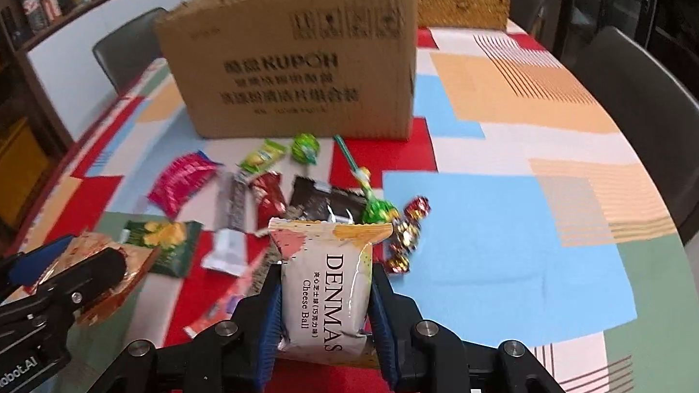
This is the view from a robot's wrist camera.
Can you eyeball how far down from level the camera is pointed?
50 degrees
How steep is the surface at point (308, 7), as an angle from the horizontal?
88 degrees
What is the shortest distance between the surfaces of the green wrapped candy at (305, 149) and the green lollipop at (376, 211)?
0.8 inches
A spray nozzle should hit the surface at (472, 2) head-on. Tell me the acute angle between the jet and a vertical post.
88 degrees
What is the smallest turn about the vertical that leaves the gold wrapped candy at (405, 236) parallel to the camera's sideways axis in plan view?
65 degrees
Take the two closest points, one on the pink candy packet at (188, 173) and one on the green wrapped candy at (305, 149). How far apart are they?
2.8 inches
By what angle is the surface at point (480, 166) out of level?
0 degrees
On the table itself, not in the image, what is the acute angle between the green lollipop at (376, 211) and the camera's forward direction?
19 degrees
